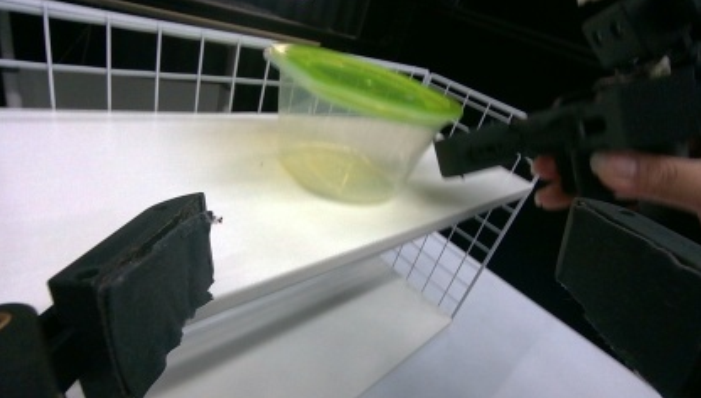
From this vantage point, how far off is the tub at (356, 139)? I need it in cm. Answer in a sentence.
The photo places the tub at (356, 139) at a depth of 18.3 cm.
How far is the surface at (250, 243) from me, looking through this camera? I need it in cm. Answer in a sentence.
Relative to the camera, the surface at (250, 243) sits at a depth of 14.8 cm.
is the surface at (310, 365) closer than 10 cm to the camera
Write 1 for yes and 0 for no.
0
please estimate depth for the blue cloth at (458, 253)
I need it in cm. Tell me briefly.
There isn't a blue cloth in this view.
